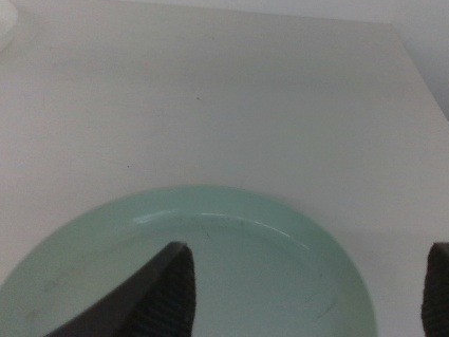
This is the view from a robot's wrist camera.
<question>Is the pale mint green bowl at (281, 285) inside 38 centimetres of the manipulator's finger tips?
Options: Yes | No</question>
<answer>Yes</answer>
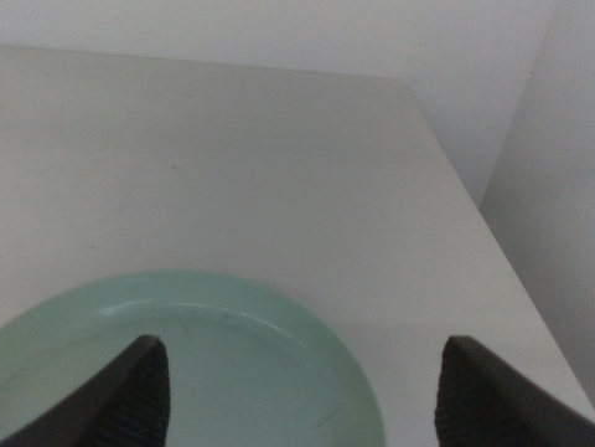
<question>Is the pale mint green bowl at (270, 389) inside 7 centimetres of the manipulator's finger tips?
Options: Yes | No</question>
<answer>No</answer>
